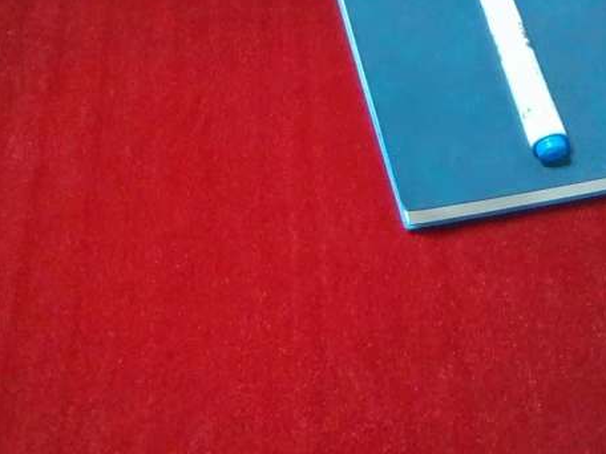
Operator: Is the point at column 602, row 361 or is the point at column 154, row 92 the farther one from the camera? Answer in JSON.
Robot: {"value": "point at column 154, row 92"}
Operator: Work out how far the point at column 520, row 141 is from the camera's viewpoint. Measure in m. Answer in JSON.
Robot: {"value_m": 0.393}
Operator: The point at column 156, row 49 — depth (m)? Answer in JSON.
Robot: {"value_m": 0.451}
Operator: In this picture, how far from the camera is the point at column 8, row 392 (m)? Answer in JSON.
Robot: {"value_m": 0.352}
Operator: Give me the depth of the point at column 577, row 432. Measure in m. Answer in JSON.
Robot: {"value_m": 0.116}
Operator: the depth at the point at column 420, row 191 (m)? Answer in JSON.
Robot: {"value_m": 0.385}
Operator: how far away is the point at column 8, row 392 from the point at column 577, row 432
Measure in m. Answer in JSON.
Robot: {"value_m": 0.292}
